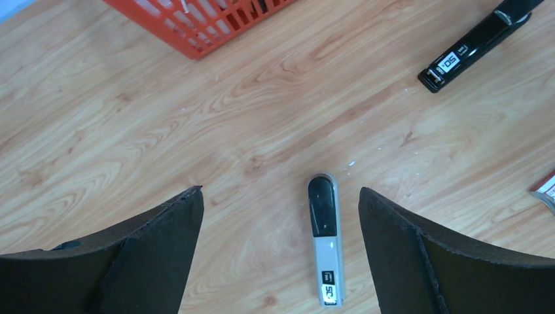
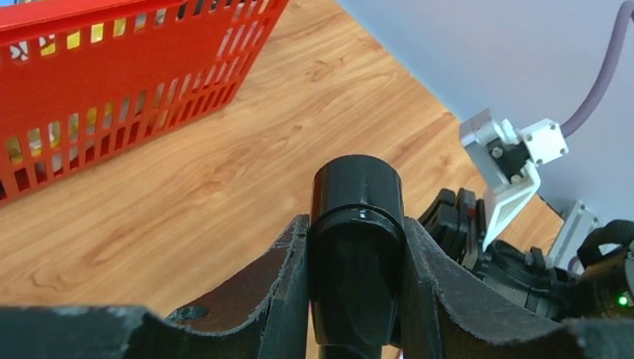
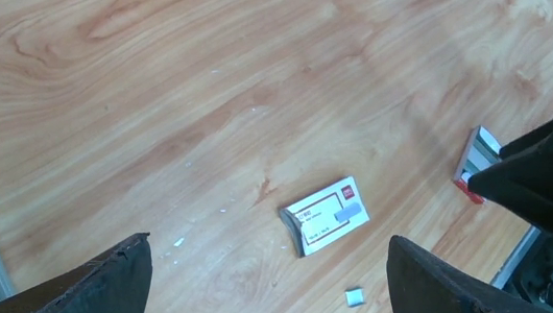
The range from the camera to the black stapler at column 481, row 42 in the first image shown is 12.0 inches.
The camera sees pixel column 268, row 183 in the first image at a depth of 14.4 inches.
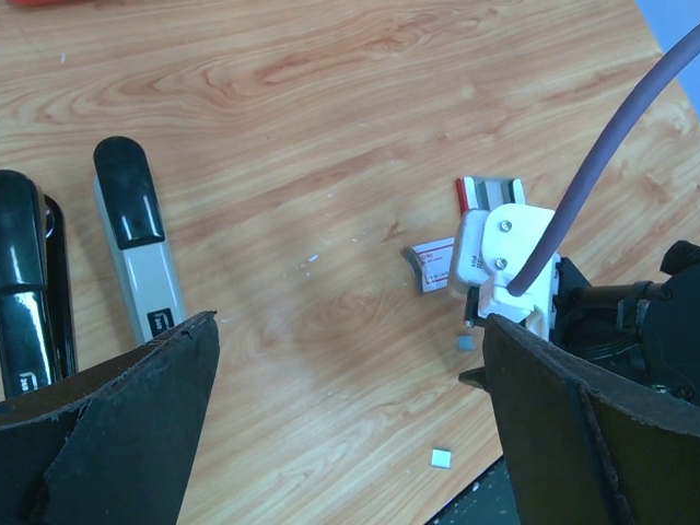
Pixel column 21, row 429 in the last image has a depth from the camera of 2.4 inches.
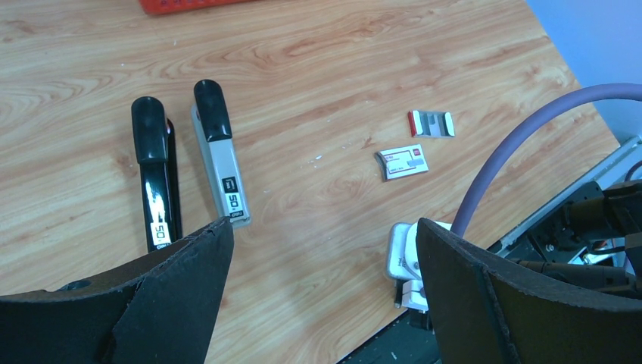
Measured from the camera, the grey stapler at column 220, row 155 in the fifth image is 12.6 inches away.
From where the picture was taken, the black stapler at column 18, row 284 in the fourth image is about 9.2 inches away.
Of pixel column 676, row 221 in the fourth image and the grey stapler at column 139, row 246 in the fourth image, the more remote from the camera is pixel column 676, row 221 in the fourth image.
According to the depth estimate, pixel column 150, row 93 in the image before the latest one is 13.4 inches from the camera.
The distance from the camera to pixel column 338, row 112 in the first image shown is 14.3 inches.
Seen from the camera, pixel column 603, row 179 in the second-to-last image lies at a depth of 20.1 inches.
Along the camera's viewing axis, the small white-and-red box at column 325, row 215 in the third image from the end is 13.4 inches out.
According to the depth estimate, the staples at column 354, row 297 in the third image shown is 13.7 inches from the camera.
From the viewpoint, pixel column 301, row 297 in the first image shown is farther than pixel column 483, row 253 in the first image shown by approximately 10.8 inches.
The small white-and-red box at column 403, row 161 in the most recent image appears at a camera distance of 17.0 inches.
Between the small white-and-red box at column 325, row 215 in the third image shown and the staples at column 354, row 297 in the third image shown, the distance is 2.8 inches.
